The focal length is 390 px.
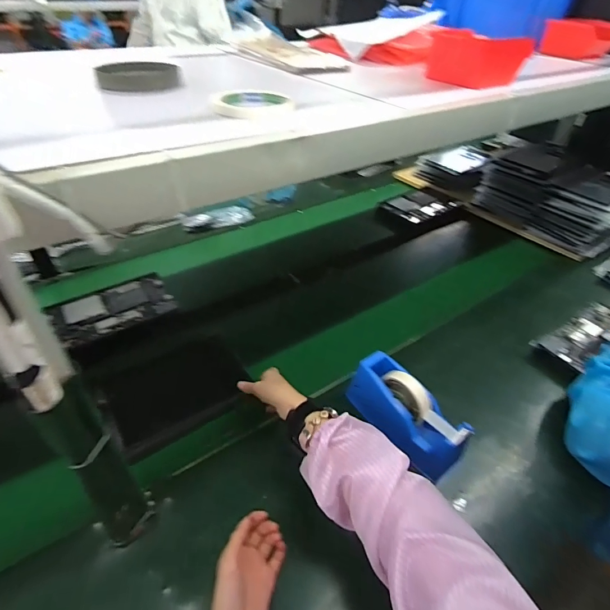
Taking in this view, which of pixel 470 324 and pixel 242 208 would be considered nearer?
pixel 470 324

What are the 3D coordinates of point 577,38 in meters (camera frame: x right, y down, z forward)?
(0.657, -0.642, 0.930)

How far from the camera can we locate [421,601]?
334 millimetres

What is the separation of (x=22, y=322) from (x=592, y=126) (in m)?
1.815

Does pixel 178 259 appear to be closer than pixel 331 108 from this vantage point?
No

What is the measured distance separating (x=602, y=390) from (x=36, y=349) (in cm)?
78.0

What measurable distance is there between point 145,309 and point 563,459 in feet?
2.889

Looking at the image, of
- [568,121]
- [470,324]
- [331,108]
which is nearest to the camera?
[331,108]

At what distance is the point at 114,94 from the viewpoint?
0.544m

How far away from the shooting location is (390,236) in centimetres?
117.3

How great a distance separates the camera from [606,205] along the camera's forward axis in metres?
1.033

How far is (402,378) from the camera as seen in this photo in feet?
2.044

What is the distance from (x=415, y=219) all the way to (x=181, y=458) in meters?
0.971

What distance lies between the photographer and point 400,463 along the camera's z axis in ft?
1.465

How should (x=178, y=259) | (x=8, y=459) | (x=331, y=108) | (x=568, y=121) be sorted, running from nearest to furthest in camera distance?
1. (x=331, y=108)
2. (x=8, y=459)
3. (x=178, y=259)
4. (x=568, y=121)

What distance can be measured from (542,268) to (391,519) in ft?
3.429

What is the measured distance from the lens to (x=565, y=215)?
1.111m

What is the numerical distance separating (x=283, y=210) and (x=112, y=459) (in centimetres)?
99.7

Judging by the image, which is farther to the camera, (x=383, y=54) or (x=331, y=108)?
(x=383, y=54)

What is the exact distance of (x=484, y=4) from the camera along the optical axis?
3.481 ft

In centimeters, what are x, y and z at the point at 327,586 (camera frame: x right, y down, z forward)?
(3.2, 39.9, 54.9)

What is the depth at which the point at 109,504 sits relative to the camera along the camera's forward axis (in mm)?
434

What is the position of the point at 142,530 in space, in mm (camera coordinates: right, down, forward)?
(-220, 307, 526)
